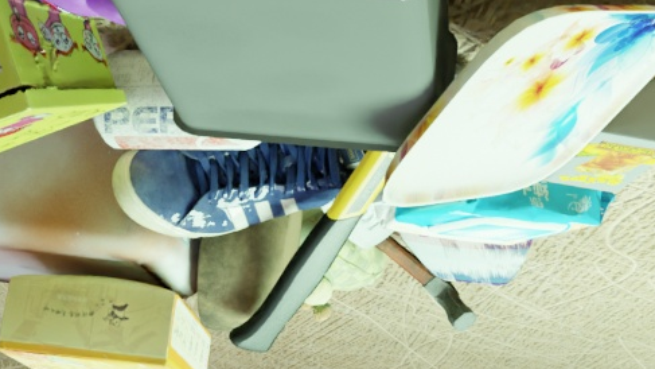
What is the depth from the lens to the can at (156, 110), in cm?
95.5
